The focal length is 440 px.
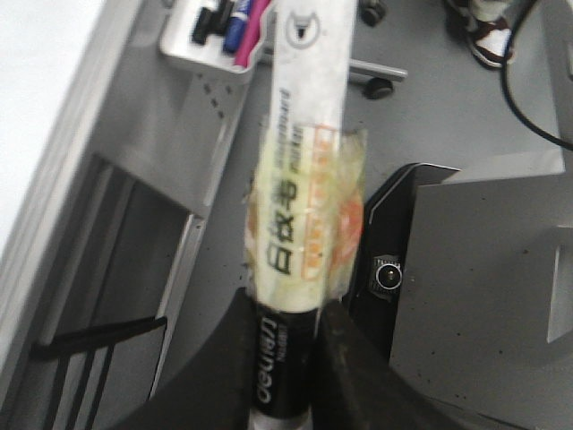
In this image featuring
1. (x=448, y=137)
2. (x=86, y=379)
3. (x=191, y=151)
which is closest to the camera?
(x=86, y=379)

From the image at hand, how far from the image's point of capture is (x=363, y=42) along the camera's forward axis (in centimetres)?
115.4

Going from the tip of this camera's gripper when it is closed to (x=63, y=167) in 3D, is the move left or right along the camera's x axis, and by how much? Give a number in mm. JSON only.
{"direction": "left", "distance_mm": 118}

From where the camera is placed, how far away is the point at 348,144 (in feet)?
0.327

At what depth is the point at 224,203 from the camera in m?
1.077

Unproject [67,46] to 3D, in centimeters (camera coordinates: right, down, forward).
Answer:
(-11.6, -8.0, 23.6)

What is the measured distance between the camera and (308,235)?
0.312ft

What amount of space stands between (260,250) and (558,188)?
1.699 feet

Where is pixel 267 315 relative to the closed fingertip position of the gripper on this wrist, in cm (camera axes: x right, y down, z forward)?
(-0.4, -0.6, -1.6)

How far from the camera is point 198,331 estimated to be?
1023mm

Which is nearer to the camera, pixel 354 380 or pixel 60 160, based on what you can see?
pixel 354 380

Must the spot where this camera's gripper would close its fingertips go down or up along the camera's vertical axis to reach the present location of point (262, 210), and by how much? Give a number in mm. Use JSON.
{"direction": "up", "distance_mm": 30}

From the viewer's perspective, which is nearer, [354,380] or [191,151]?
[354,380]

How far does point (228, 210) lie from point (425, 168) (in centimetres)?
46.6

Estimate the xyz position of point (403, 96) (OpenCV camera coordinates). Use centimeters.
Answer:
(29.3, -25.4, 111.8)

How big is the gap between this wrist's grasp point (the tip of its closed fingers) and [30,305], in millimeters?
177

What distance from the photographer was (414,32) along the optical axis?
1.154 meters

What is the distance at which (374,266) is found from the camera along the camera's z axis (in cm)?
87.2

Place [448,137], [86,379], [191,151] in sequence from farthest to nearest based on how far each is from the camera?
[448,137]
[191,151]
[86,379]

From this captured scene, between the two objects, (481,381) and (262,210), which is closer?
(262,210)

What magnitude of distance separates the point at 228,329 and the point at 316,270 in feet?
0.074

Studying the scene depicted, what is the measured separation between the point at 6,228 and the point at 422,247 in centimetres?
69.1

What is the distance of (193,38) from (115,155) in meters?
0.140

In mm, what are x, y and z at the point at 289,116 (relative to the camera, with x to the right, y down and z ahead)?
(1, -16, 89)

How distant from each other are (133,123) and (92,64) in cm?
13.9

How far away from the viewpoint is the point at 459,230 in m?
0.681

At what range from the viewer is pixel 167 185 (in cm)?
48.3
